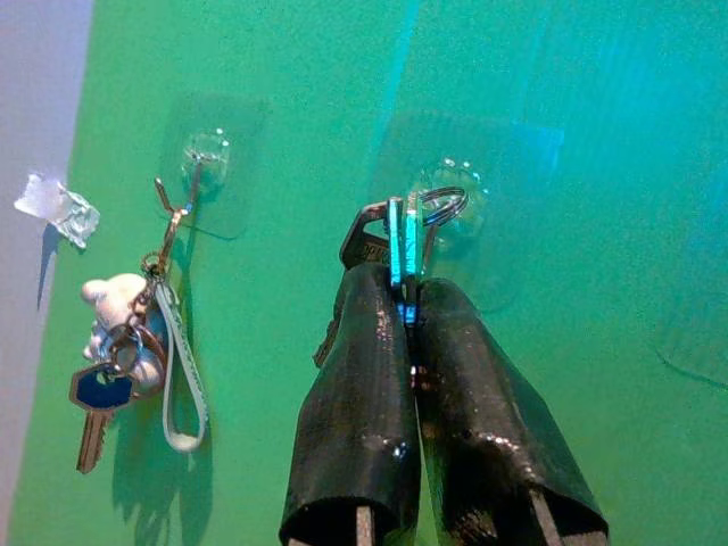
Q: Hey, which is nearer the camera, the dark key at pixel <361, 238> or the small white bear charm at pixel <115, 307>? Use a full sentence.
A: Between the dark key at pixel <361, 238> and the small white bear charm at pixel <115, 307>, the lens is nearest to the dark key.
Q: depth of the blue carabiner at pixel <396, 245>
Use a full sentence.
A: Along the camera's viewing axis, the blue carabiner at pixel <396, 245> is 93 mm out.
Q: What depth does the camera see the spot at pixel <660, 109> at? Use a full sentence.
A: The camera is separated from the spot at pixel <660, 109> by 120 mm.
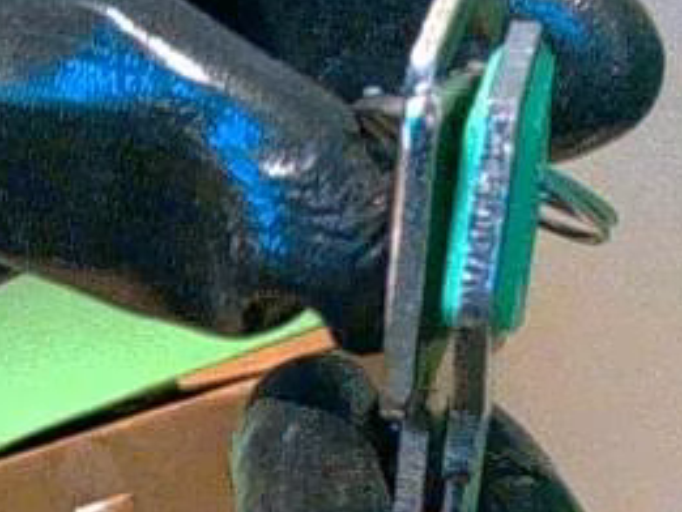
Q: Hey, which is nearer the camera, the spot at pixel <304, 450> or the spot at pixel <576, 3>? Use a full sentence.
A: Between the spot at pixel <304, 450> and the spot at pixel <576, 3>, the lens is nearest to the spot at pixel <304, 450>.
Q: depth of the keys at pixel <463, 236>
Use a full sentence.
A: Along the camera's viewing axis, the keys at pixel <463, 236> is 67 mm out.
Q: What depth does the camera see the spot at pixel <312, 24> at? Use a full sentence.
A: The camera is separated from the spot at pixel <312, 24> by 129 mm.
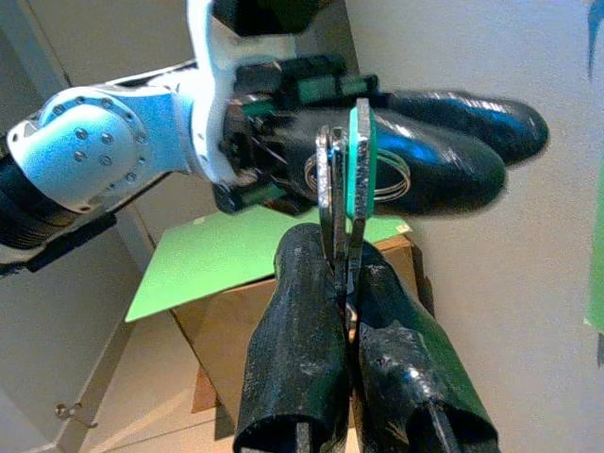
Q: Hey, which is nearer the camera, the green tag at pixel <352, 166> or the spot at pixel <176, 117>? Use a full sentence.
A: Between the green tag at pixel <352, 166> and the spot at pixel <176, 117>, the lens is nearest to the green tag at pixel <352, 166>.
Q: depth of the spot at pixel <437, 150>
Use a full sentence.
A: Along the camera's viewing axis, the spot at pixel <437, 150> is 80 mm out.
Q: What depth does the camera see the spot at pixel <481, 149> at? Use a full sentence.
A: The camera is separated from the spot at pixel <481, 149> by 82 mm.
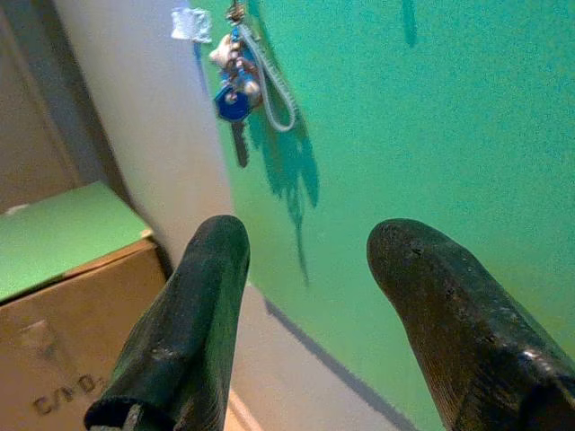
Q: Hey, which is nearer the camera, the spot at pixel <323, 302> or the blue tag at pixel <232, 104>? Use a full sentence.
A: Between the spot at pixel <323, 302> and the blue tag at pixel <232, 104>, the lens is nearest to the blue tag at pixel <232, 104>.
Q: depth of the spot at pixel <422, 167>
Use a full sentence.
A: Along the camera's viewing axis, the spot at pixel <422, 167> is 160 mm out.
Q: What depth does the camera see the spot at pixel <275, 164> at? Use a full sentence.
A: The camera is separated from the spot at pixel <275, 164> by 259 mm.
